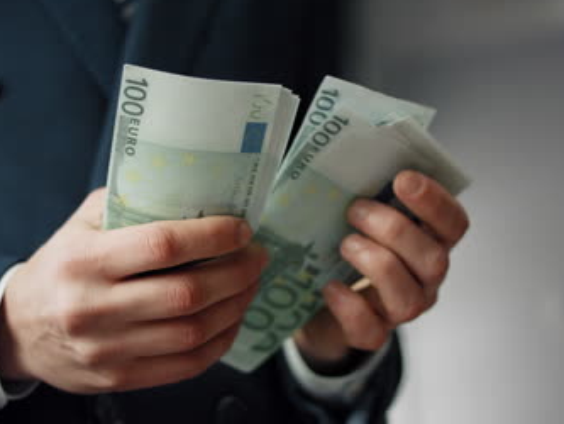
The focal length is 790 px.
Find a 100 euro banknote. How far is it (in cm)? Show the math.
Pixel: (322, 214)
Opposite edges: (227, 363), (393, 112)
Size in the image = sqrt((393 - 227)**2 + (363 - 112)**2) = 301 px
Actual size ~ 14.7 cm
Distance = focal length * actual size / size in the image = 790 * 14.7 / 301 = 38.6 cm
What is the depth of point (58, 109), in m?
0.427
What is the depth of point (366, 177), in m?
0.382
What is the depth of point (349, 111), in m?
0.356
